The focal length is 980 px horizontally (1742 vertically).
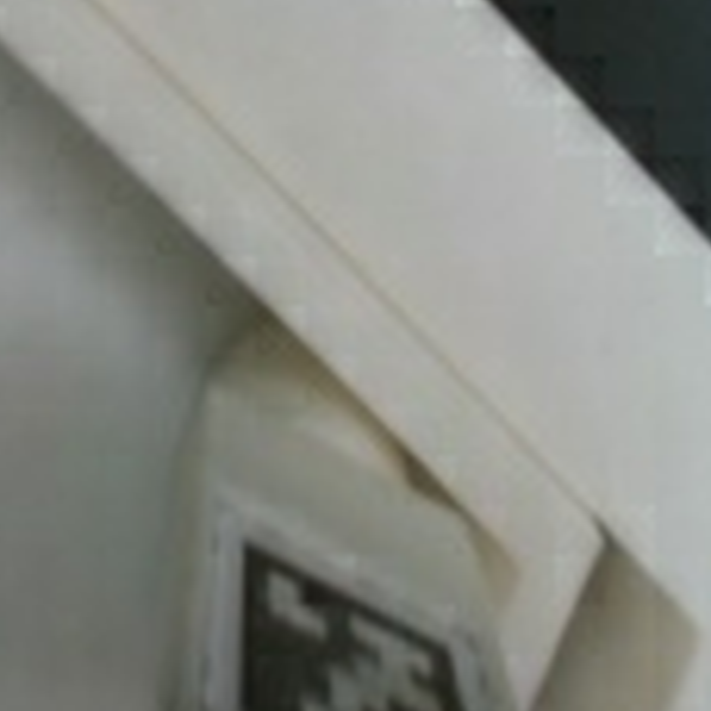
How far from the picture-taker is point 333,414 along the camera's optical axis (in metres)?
0.117

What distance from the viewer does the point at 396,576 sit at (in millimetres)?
99

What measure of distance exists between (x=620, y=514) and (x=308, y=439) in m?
0.036

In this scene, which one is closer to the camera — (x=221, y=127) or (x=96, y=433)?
(x=221, y=127)

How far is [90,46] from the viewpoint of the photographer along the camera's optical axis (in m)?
0.102

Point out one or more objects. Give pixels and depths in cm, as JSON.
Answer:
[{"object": "leg", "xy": [358, 695], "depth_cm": 8.2}]

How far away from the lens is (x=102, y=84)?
0.102 metres

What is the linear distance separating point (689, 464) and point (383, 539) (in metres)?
0.037

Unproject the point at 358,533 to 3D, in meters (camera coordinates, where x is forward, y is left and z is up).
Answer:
(0.103, 0.000, -0.010)

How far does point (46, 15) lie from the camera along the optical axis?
10.1 cm

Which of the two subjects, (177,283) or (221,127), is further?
(177,283)

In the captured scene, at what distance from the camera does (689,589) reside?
0.118m

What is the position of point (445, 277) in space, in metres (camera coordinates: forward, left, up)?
(0.110, -0.010, 0.005)

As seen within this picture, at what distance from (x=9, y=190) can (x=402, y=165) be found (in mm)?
56

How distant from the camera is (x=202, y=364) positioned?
0.132 metres

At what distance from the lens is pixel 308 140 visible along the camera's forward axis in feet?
0.346

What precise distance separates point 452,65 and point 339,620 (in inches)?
1.43
